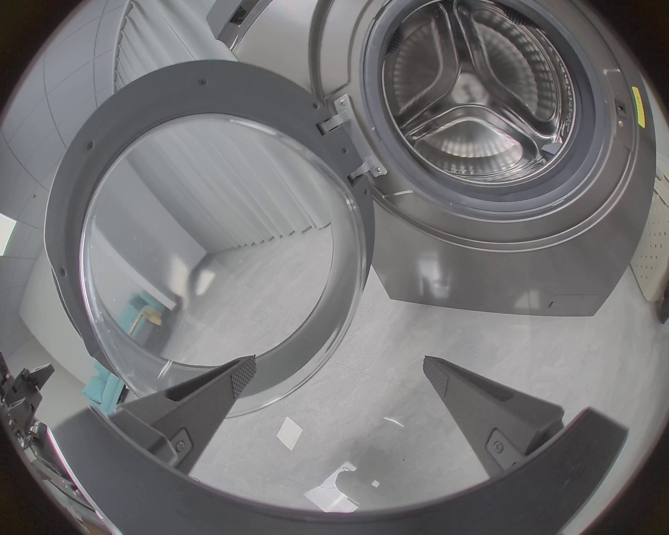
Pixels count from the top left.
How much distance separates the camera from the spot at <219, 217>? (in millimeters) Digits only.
1674
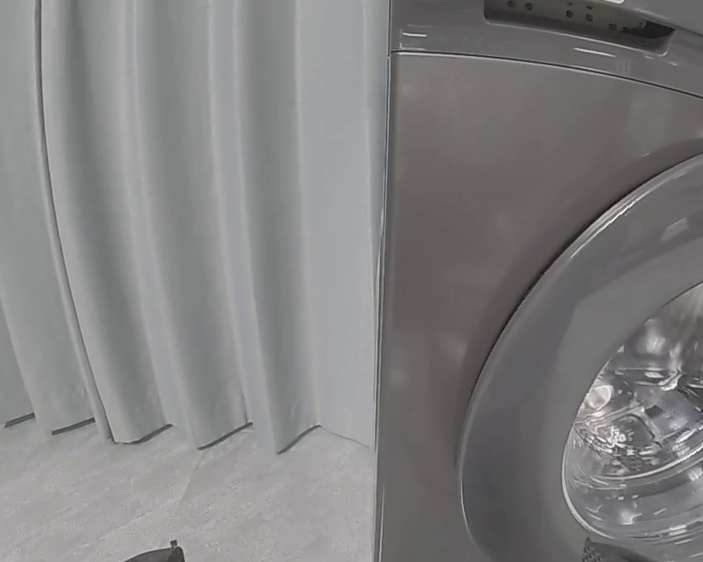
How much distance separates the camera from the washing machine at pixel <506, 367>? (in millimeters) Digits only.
255
